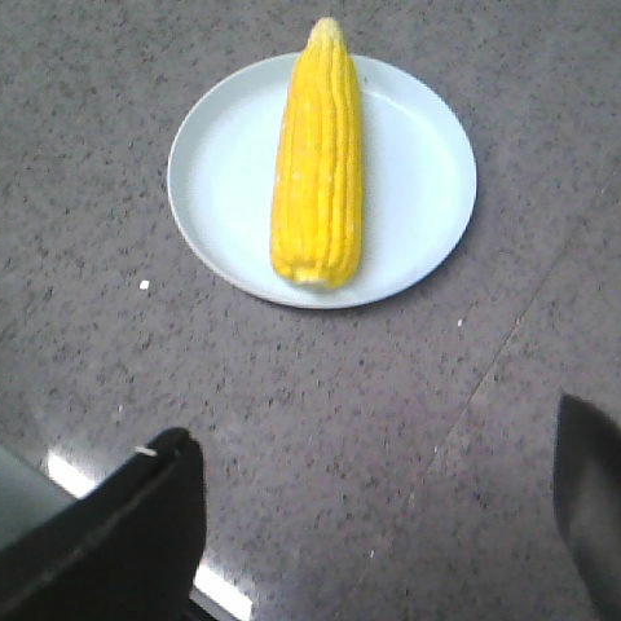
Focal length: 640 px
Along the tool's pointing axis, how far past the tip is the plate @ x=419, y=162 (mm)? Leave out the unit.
315
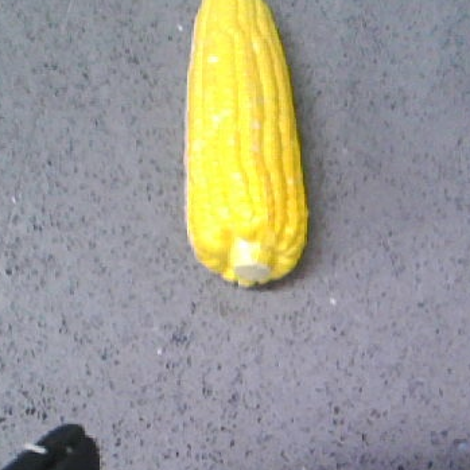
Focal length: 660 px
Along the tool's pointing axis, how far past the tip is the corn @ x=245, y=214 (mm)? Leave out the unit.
151
